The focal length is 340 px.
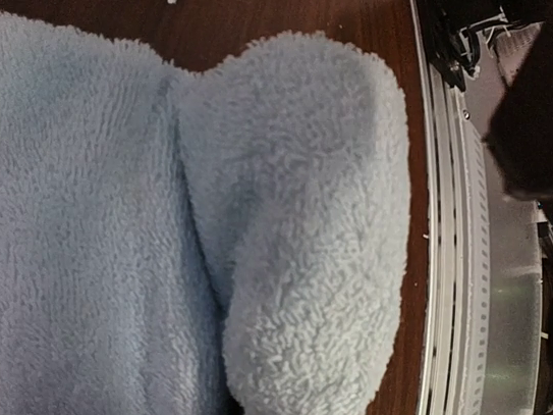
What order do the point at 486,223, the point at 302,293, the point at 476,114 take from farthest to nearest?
the point at 476,114 > the point at 486,223 > the point at 302,293

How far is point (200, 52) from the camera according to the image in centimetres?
11.2

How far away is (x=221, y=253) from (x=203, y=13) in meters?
0.094

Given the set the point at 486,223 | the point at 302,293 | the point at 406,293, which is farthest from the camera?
the point at 486,223

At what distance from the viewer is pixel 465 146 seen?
270 mm

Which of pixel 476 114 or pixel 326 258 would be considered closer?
pixel 326 258

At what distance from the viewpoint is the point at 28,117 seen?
6.6 centimetres

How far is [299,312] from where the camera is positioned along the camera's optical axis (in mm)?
63

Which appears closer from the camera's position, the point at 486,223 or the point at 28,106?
the point at 28,106

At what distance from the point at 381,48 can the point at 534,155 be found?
18.3 centimetres

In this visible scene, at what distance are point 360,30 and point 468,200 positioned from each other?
15.9 cm

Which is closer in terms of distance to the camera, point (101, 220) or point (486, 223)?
point (101, 220)

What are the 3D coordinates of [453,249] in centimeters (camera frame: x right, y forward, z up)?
(12.8, 22.3, -2.9)

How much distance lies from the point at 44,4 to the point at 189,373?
0.114m

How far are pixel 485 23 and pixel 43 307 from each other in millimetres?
388

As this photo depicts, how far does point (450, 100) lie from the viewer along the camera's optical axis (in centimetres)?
27.4

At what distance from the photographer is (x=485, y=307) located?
0.253m

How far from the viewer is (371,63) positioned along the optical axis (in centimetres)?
6.6

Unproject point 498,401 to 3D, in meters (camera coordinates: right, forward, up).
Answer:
(0.240, 0.275, -0.207)

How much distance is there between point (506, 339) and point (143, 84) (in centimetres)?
40.4

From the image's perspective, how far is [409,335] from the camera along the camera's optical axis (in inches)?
6.67

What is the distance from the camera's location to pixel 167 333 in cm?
7.5

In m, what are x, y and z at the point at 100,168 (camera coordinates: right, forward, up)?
(-0.042, 0.075, 0.010)
